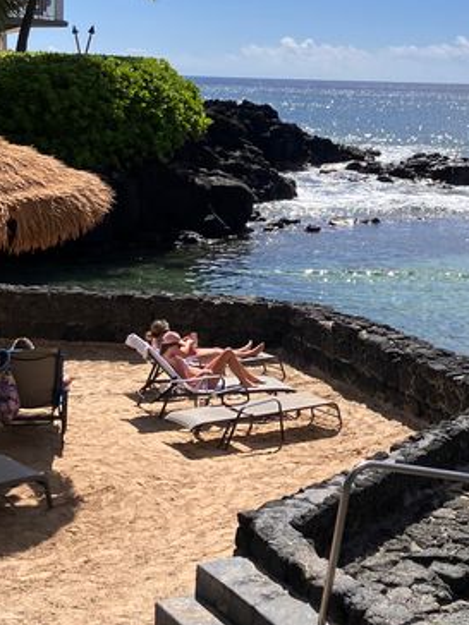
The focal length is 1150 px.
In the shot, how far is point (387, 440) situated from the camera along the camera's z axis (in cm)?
1159

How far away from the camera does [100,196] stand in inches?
446

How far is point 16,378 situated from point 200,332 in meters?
4.78

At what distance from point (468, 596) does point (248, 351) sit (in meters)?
5.50

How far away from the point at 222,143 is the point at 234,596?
42670 millimetres

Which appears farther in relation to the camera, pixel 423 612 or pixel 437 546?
pixel 437 546

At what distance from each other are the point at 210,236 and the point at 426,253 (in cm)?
648

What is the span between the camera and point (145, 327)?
1499 centimetres

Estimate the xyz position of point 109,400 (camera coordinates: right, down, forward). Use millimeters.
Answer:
(-1308, 918, 12352)

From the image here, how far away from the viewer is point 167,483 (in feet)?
32.7

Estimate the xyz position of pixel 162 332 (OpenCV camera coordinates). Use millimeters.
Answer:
(-801, 211, 13060)

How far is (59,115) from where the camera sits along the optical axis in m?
26.2

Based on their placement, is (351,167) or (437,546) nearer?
(437,546)

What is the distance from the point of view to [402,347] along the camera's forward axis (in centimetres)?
1320

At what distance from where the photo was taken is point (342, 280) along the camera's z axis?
2867 centimetres

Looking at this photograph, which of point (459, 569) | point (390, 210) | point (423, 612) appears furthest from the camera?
point (390, 210)

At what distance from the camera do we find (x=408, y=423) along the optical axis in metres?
12.5

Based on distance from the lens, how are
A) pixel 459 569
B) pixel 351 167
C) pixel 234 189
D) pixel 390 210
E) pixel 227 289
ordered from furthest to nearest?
pixel 351 167 → pixel 390 210 → pixel 234 189 → pixel 227 289 → pixel 459 569

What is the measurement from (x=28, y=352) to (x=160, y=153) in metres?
19.0

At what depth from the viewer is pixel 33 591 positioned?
7931mm

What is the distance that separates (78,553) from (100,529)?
0.44 meters

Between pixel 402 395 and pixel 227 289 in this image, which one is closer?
pixel 402 395

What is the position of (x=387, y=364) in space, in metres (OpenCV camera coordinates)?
(1.75, 0.60, 13.10)
